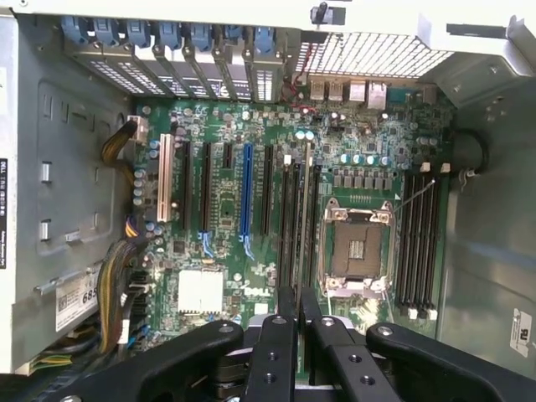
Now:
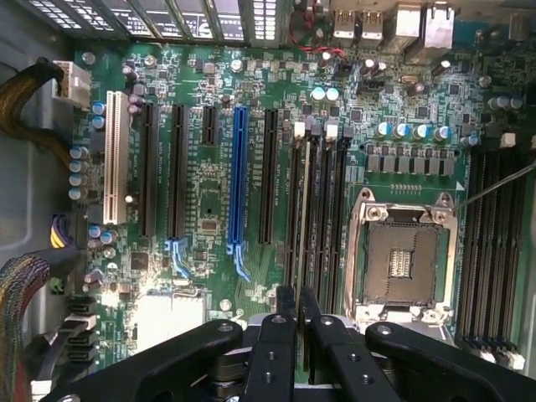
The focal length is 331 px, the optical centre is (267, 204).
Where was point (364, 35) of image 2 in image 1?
[330, 97]
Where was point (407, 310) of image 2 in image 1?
[361, 281]
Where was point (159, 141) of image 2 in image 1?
[193, 165]
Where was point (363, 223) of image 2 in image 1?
[330, 222]
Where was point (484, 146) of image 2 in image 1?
[413, 170]
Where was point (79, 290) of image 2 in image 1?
[139, 266]
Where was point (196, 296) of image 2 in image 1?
[217, 271]
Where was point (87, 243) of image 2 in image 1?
[145, 234]
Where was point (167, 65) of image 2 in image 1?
[199, 115]
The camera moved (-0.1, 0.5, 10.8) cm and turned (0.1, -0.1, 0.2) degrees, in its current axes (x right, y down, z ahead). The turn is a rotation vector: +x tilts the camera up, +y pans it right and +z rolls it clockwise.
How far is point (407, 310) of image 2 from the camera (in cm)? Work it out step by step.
Match in image 1: (361, 281)
Lens distortion: small
Without the rotation = (361, 281) rotated by (-0.1, 0.1, -0.2) degrees = (362, 281)
Disparity in x = 362 − 407 = -45 px
Pixels from centre = 362 − 267 = 95 px
Depth = (focal length × move right − pixels from centre × move ahead) ÷ disparity = (331 × (-0.1) − 95 × 10.8) ÷ (-45) = (-33.1 − 1026) ÷ (-45) = -1059.1 ÷ (-45) = 23.5 cm
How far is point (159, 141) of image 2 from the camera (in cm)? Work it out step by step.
Match in image 1: (193, 165)
Lens distortion: small
Without the rotation = (193, 165) rotated by (-0.1, 0.1, -0.2) degrees = (193, 166)
Disparity in x = 193 − 159 = 34 px
Pixels from centre = 193 − 267 = -74 px
Depth = (focal length × move right − pixels from centre × move ahead) ÷ disparity = (331 × (-0.1) − (-74) × 10.8) ÷ 34 = (-33.1 − (-799.2)) ÷ 34 = 766.1 ÷ 34 = 22.5 cm
